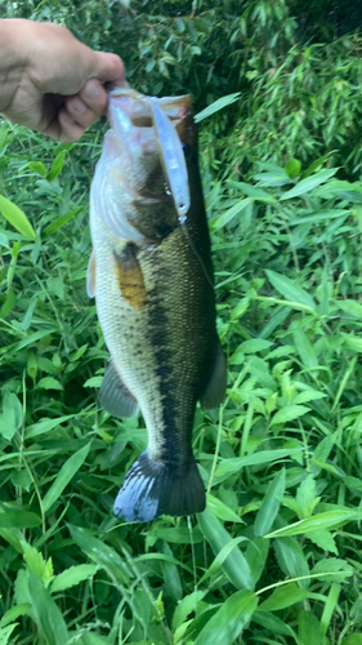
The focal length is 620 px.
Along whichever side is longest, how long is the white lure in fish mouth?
~109 mm
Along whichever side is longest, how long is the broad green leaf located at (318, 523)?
~101 mm
